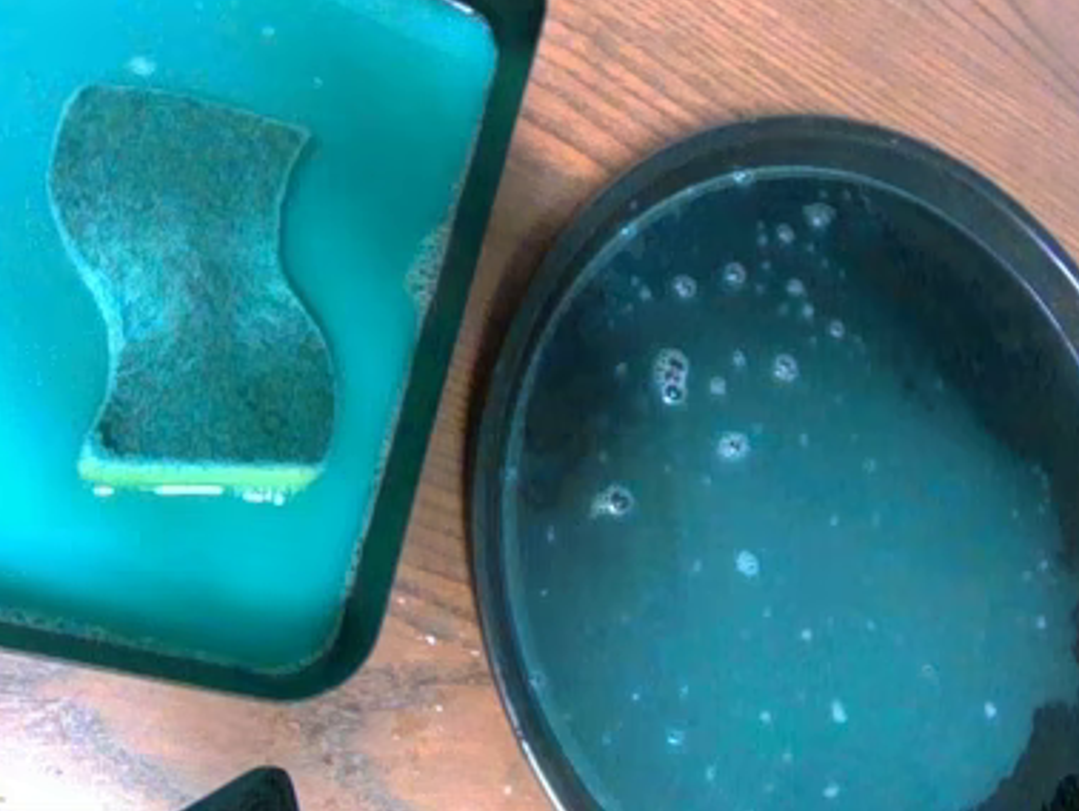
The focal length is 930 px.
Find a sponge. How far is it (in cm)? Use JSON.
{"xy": [195, 292], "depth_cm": 27.1}
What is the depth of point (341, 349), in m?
0.30
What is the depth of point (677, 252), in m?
0.37
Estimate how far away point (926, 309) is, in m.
0.43
